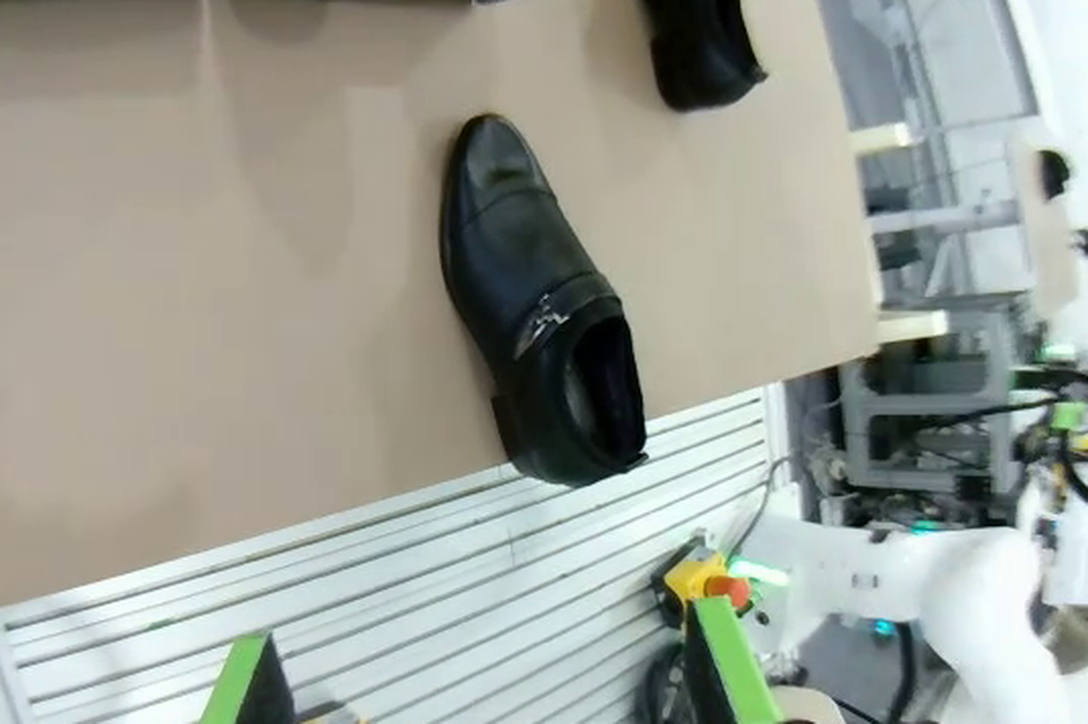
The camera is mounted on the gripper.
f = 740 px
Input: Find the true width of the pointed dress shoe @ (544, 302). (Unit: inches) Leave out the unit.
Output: 4.1
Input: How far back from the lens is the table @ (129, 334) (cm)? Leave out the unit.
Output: 38.8
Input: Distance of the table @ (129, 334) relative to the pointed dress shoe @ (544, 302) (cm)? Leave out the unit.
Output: 26.1
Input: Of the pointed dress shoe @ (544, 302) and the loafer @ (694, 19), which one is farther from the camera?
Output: loafer
